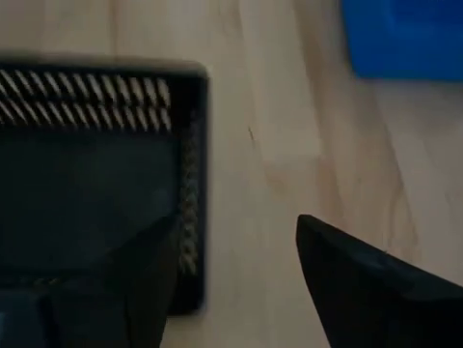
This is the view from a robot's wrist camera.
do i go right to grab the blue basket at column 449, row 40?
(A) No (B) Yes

B

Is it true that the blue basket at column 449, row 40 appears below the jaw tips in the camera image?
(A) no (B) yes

A

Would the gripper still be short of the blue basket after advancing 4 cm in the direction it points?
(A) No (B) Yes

B

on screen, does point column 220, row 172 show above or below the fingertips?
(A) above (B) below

A

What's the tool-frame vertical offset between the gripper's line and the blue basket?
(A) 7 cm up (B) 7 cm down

A

